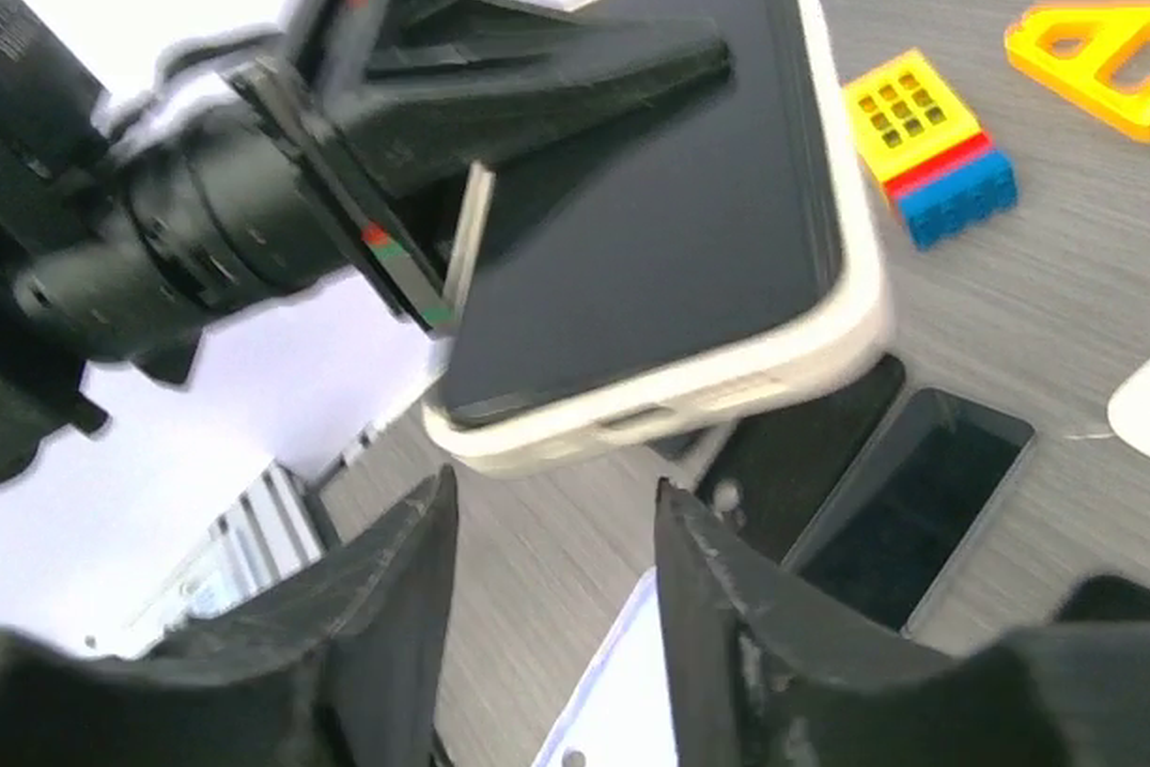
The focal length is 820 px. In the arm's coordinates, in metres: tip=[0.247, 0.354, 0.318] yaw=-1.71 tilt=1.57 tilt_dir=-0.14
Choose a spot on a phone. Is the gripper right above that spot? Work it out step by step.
Phone: pixel (677, 303)
Going straight down, the gripper lands at: (551, 500)
Gap right in the image: about 0.037 m
Gap up in the image: about 0.009 m
Image right, in the arm's axes = (cos(yaw), sin(yaw)) = (cos(-1.71), sin(-1.71)) = (-0.139, -0.990)
Image up, in the arm's axes = (-sin(yaw), cos(yaw)) = (0.990, -0.139)
Move = gap right * image right + gap up * image up = 0.037 * (-0.139, -0.990) + 0.009 * (0.990, -0.139) = (0.004, -0.038) m
Target = tip + move = (0.247, 0.354) + (0.004, -0.038) = (0.251, 0.316) m
Length of the move = sqrt(0.004^2 + (-0.038)^2) = 0.038 m
Lined up (within 0.02 m)? 0.038 >= 0.02, so no
